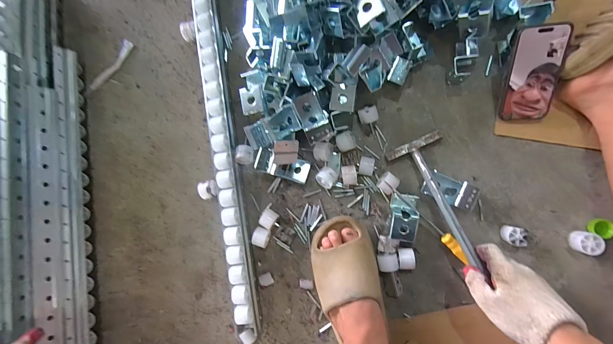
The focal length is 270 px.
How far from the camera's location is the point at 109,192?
59.1cm

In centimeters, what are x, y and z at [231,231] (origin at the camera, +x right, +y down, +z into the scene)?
(-14.0, 11.0, 50.1)

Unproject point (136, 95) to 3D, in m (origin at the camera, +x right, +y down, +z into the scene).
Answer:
(-0.372, -0.168, 0.590)

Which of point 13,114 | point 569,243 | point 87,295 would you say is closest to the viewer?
point 569,243

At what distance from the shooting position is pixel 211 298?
0.547 m

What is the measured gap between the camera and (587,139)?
459 mm

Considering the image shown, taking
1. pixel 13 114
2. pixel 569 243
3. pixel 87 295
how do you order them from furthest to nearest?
1. pixel 87 295
2. pixel 13 114
3. pixel 569 243

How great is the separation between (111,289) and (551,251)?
2.810 feet

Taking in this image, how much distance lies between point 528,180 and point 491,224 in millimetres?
101

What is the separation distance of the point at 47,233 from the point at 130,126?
0.845ft

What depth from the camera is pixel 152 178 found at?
577 mm

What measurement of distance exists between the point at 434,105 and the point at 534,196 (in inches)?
9.18

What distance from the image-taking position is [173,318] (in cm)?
55.7

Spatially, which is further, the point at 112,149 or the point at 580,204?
the point at 112,149

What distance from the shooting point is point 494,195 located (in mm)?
477

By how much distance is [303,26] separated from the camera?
0.462m

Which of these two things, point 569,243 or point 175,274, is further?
point 175,274

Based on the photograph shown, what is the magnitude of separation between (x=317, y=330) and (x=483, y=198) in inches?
15.33

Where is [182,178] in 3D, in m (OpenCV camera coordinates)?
(-0.259, 0.014, 0.564)

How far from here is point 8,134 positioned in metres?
0.499

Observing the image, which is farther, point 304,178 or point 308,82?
point 304,178

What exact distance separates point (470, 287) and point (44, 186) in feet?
2.532

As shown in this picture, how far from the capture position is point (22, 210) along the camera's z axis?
50.7cm
